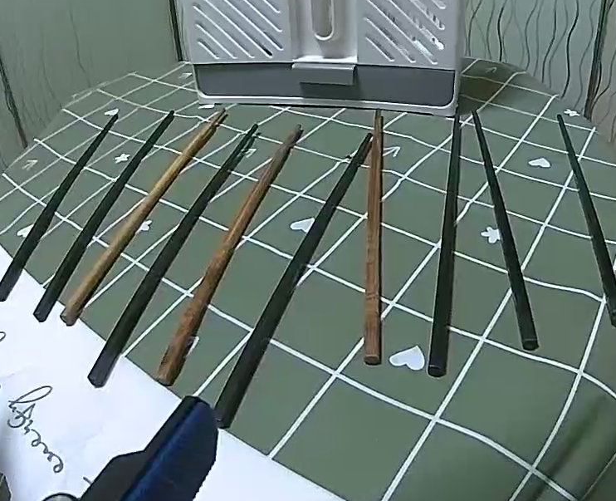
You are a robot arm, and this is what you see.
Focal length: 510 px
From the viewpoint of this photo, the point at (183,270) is 28.8 centimetres away.
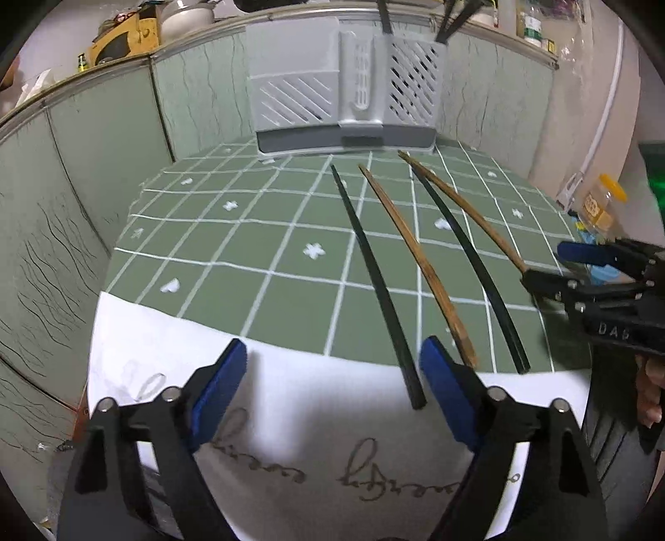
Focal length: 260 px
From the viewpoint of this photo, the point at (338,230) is 19.3 centimetres away.
